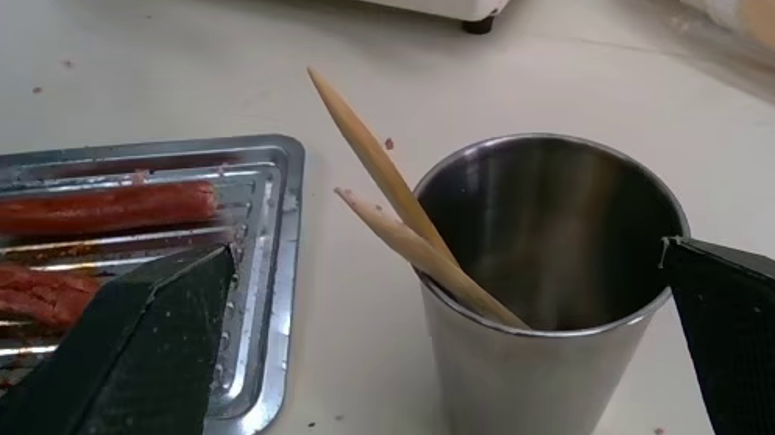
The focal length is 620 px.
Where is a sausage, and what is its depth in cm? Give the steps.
Position in the image: (156, 205)
Edge pixels: (99, 192), (104, 233)
Size in the image = √((104 − 99)² + (233 − 192)²) = 41 px
Physical size ≈ 1.6 cm
Depth = focal length × physical size / size in the image = 620 × 1.6 / 41 = 24.2 cm
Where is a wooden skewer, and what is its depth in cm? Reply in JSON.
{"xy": [395, 234], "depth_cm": 12.8}
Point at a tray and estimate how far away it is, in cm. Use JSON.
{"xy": [256, 172], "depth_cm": 27.3}
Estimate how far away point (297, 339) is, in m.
0.21
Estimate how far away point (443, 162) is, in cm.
15.1
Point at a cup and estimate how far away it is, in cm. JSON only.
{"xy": [554, 220], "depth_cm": 17.0}
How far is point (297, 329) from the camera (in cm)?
21.7
